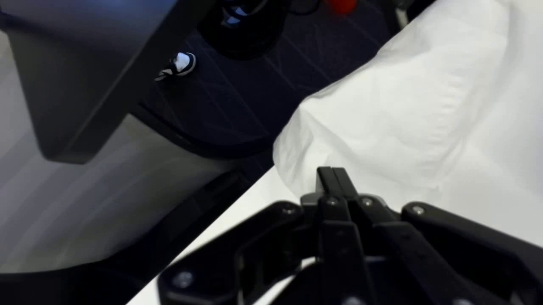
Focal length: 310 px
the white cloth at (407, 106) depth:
201 mm.
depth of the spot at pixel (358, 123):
206 mm.
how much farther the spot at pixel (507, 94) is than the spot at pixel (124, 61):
62 mm.
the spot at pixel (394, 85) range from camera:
201 mm.
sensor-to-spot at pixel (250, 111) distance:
1255 mm.
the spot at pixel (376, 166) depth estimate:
207 mm.
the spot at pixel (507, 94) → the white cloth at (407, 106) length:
62 mm.
